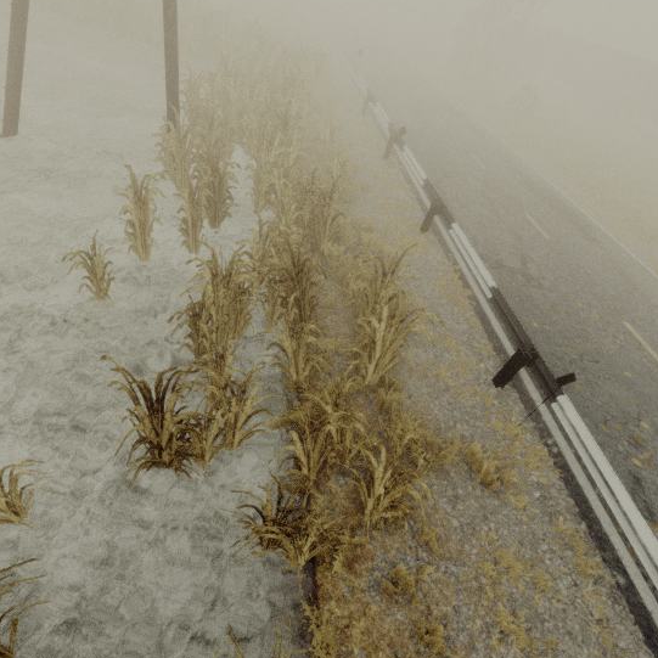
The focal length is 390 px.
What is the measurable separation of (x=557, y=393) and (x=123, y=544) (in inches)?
236

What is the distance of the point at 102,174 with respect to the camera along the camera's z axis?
9.18m

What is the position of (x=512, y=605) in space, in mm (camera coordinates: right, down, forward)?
(2033, 3044, 4435)

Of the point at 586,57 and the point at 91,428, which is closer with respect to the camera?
the point at 91,428

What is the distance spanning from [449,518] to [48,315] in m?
6.46

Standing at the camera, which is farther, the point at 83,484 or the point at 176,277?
the point at 176,277

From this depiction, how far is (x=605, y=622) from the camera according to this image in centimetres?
454

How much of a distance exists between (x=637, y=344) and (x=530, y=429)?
444cm

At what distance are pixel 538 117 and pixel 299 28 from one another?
19582 millimetres

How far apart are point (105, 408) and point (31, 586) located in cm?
198

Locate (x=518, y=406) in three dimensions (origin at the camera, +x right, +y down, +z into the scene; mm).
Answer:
(3182, 1290, 6581)

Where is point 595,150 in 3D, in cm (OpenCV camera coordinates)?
(1716, -1157, 2460)

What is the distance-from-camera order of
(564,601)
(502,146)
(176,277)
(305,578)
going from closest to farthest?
(305,578) → (564,601) → (176,277) → (502,146)

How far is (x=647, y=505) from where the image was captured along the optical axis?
560 cm

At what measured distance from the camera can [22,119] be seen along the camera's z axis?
10.1 metres

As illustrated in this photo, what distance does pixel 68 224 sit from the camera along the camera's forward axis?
761cm

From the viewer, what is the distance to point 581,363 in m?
7.58

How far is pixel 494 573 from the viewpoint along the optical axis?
4.46 m

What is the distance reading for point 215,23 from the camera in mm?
18000

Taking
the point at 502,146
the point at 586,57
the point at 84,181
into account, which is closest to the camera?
the point at 84,181

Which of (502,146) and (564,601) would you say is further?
(502,146)

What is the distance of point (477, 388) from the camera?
665 centimetres
